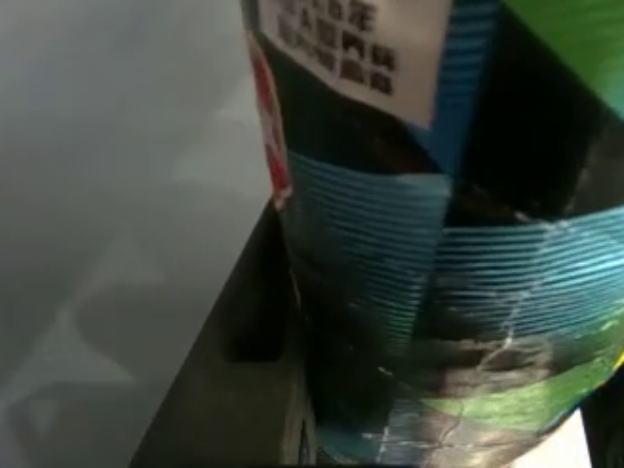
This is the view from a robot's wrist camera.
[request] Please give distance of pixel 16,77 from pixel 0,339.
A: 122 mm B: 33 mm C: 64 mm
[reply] A
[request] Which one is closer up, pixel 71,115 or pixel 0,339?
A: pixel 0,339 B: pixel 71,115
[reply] A
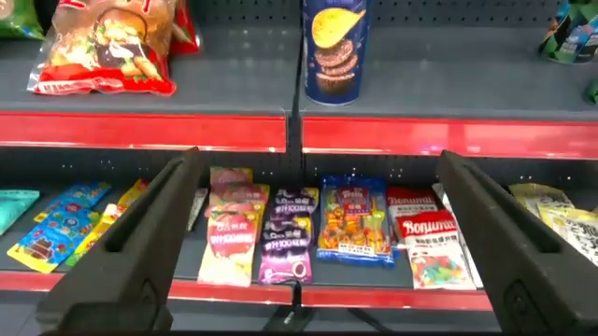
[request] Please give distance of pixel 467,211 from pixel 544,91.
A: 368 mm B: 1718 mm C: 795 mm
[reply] A
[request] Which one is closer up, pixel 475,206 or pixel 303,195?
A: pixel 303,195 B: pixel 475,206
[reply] B
